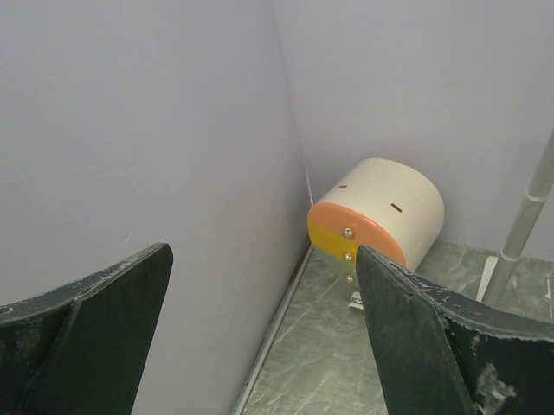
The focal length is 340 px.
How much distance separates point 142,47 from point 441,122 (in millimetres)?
525

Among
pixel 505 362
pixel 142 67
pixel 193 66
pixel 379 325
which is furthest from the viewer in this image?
pixel 193 66

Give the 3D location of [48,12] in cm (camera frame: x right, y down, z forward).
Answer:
(-18.9, -16.4, 27.9)

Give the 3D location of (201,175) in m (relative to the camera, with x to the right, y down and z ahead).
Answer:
(-0.106, -0.048, 0.482)

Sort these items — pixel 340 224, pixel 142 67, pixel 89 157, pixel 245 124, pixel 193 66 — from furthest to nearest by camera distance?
pixel 340 224
pixel 245 124
pixel 193 66
pixel 142 67
pixel 89 157

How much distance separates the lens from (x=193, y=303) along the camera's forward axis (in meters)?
0.505

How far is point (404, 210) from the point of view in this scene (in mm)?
610

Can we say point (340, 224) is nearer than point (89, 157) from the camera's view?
No

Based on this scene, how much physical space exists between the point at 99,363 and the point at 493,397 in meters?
0.100

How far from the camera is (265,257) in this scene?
706 millimetres

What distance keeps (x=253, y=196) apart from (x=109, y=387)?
528 mm

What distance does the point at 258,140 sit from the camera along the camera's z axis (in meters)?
0.614

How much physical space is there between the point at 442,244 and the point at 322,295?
0.319 metres

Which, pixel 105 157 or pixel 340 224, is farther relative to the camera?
pixel 340 224

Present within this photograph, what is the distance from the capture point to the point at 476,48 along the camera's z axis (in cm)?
52.8

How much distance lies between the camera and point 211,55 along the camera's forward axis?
0.468m

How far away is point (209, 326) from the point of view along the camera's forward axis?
1.813 feet

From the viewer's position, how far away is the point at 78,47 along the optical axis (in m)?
0.303

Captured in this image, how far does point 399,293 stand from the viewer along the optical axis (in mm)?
108

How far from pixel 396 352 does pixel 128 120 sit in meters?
0.350

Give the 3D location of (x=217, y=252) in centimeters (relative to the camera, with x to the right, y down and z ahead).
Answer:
(-9.4, 6.8, 54.4)

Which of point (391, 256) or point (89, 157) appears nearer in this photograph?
point (89, 157)

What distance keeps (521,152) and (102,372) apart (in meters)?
0.726
